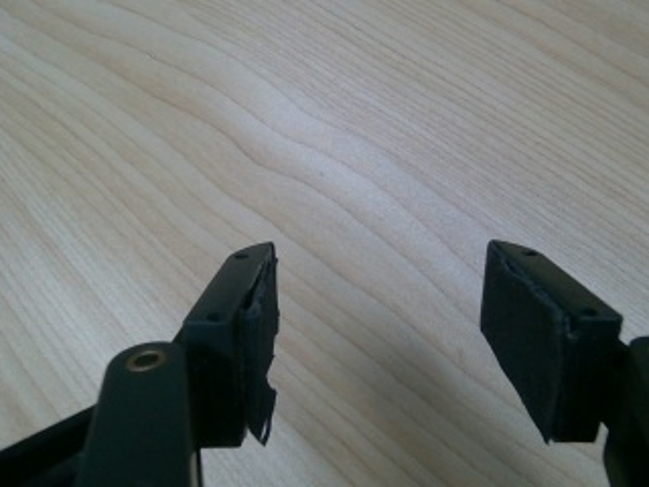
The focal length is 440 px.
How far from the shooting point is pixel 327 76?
171mm

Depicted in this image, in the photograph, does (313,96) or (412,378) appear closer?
(412,378)

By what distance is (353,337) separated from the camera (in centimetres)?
13.4

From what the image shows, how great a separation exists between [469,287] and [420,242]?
0.82 inches

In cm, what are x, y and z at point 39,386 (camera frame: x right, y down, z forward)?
(-8.7, 4.4, 13.8)

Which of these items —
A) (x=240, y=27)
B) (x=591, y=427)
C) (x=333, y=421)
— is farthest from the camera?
(x=240, y=27)

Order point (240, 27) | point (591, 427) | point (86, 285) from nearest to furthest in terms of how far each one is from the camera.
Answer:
point (591, 427)
point (86, 285)
point (240, 27)

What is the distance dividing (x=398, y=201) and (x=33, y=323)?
0.12 metres

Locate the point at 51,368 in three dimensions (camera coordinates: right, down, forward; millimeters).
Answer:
(-84, 39, 140)

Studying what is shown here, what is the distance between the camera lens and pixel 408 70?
0.17 metres

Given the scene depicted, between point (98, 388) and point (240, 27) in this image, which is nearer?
point (98, 388)

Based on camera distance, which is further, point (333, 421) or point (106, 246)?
point (106, 246)

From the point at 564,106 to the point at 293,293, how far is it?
11.9 cm

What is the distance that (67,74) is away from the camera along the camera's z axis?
0.603 feet

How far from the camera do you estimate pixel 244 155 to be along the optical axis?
161 mm

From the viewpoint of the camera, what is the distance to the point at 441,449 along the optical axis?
0.395 feet

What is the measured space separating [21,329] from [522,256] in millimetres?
151

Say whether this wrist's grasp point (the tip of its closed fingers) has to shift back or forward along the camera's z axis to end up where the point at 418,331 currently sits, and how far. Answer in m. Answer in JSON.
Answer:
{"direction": "forward", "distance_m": 0.021}

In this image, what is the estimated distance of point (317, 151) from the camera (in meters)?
0.16

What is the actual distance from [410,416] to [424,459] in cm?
1.2

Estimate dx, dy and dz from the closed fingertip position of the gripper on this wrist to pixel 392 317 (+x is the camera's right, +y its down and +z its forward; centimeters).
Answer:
(0.7, 1.6, 2.3)

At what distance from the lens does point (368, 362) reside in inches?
5.15

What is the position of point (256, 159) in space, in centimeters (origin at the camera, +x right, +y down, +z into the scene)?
(-2.4, -3.0, 16.0)

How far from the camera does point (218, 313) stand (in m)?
0.07

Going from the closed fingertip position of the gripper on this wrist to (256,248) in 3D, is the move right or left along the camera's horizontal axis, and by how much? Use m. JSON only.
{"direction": "left", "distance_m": 0.029}

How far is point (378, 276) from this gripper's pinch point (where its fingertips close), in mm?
29

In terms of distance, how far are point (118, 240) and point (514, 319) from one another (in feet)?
0.42
